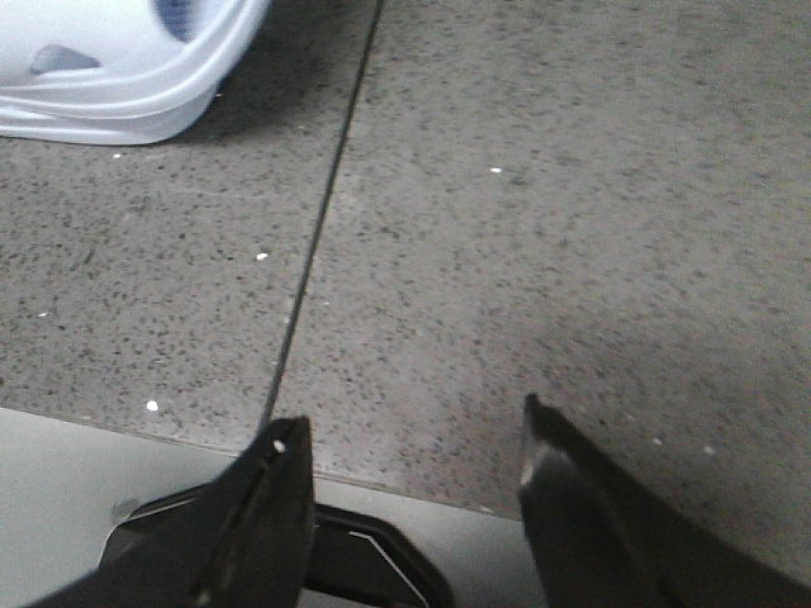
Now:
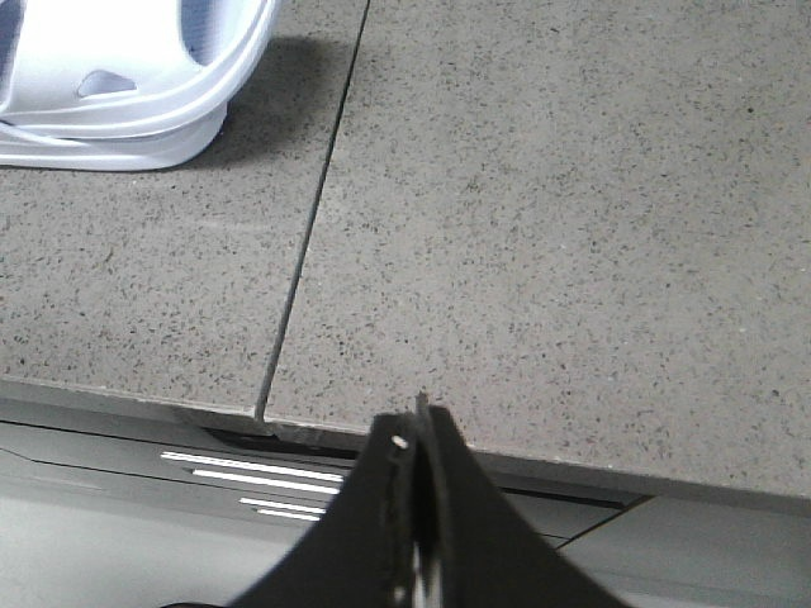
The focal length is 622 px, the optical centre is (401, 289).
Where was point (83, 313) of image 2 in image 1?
[62, 327]
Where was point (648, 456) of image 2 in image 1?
hidden
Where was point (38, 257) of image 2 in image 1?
[11, 254]
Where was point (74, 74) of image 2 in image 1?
[25, 47]
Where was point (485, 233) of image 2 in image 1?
[528, 247]
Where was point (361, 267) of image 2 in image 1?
[376, 285]
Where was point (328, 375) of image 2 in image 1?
[333, 418]
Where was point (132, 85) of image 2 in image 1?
[96, 64]
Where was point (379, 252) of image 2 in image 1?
[398, 266]
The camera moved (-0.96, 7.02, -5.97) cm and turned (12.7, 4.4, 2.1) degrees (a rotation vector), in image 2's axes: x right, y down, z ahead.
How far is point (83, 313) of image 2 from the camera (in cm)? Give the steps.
In image 1: (62, 327)
Lens distortion: small
With the camera's turn undone = (62, 327) rotated by (-12.7, -4.4, -2.1) degrees = (-15, 490)
Parallax in y = 490 - 313 = 177 px
Pixels from centre = 490 - 289 = 201 px
Depth = (focal length · move down - pixels from centre · move ahead) / parallax = (622 · 7.02 - 201 · (-5.97)) / 177 = (4366.44 - (-1199.97)) / 177 = 5566.41 / 177 = 31.4 cm
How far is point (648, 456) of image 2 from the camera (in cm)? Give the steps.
In image 1: hidden, so can't triangulate
Depth ≈ 27.4 cm
